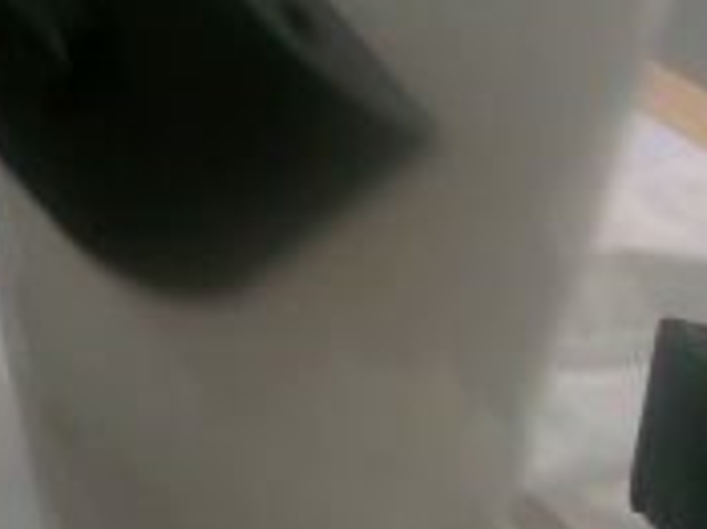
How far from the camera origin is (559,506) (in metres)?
0.24

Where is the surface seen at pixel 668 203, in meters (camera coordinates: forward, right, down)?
(0.307, 0.101, -0.019)

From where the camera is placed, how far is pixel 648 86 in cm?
52.8

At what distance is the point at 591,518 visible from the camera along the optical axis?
9.35 inches

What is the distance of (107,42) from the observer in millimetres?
68

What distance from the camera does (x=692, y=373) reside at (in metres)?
0.10

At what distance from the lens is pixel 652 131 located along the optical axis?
443 mm

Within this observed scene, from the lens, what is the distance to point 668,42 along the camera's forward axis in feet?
5.82

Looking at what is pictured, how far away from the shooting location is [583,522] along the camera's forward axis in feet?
0.79

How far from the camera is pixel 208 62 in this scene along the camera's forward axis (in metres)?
0.07
